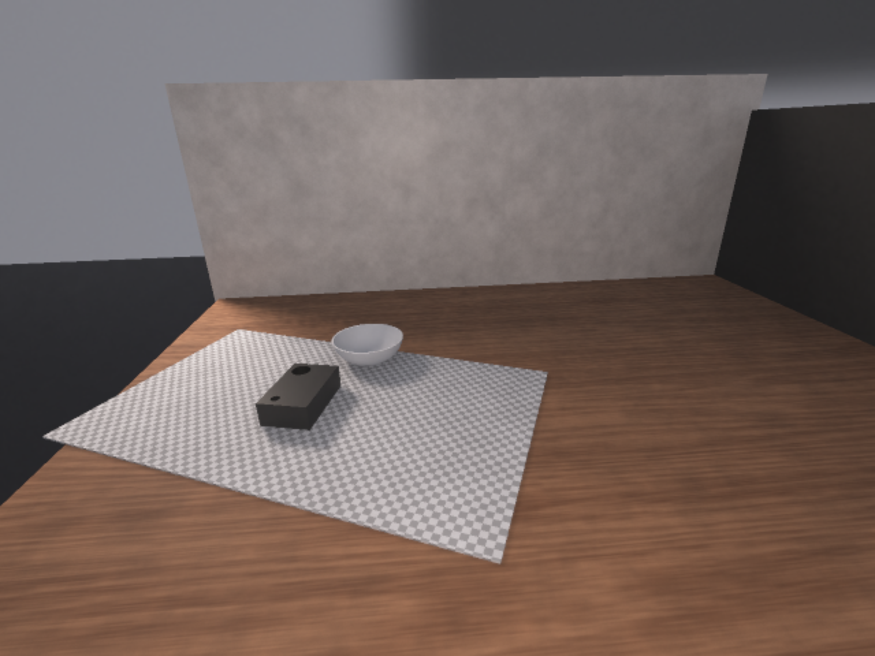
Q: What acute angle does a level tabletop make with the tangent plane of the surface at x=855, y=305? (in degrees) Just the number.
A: 90
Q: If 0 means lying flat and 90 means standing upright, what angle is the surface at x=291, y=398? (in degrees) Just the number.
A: 0
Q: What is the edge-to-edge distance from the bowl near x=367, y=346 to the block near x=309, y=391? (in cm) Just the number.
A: 4.1
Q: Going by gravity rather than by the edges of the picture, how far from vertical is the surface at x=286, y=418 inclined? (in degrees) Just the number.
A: 0
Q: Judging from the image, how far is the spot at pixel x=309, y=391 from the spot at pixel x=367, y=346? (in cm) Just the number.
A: 22.9
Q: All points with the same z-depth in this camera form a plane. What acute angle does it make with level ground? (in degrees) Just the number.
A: 66
